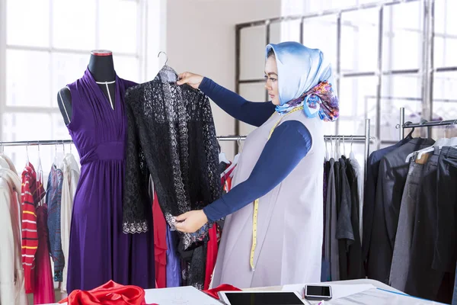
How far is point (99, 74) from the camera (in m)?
2.217
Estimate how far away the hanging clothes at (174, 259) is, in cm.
259.6
